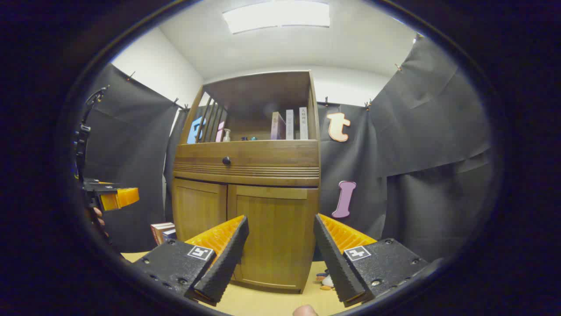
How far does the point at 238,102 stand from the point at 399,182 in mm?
1162

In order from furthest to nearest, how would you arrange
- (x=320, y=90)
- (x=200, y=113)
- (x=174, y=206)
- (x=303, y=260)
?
(x=320, y=90)
(x=200, y=113)
(x=174, y=206)
(x=303, y=260)

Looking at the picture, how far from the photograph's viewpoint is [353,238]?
0.08 m

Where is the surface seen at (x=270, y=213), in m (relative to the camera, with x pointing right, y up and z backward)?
(-0.032, -0.169, -0.378)

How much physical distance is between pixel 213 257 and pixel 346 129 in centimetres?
109.0

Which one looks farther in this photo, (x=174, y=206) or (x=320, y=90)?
(x=320, y=90)

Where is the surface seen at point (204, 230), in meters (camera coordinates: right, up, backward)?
(-0.275, -0.277, -0.388)

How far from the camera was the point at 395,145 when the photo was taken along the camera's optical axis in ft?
2.19

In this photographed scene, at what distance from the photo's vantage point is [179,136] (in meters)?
1.07

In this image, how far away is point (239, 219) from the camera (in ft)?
0.45

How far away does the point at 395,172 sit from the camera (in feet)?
2.11

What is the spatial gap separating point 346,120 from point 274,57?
5.067 ft

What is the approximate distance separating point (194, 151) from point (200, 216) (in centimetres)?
27.2

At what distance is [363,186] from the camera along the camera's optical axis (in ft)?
2.82

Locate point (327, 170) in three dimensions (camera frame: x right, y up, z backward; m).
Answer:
(0.308, -0.073, -0.907)

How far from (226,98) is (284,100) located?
35.2 cm

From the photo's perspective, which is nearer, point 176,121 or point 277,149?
point 277,149

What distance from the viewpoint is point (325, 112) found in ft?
3.27

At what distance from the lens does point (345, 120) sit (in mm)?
965

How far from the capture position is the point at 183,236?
0.39 meters

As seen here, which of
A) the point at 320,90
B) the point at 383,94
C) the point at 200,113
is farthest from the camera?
the point at 320,90

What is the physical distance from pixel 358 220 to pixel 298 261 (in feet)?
2.28
